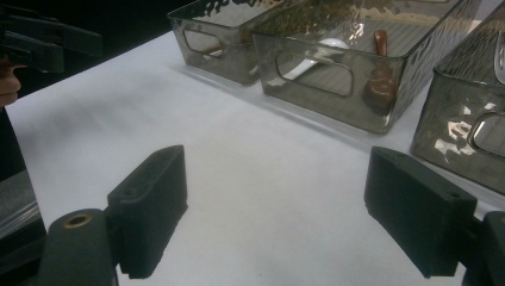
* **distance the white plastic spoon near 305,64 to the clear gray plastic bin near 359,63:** 133 mm
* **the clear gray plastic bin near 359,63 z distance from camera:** 202 mm
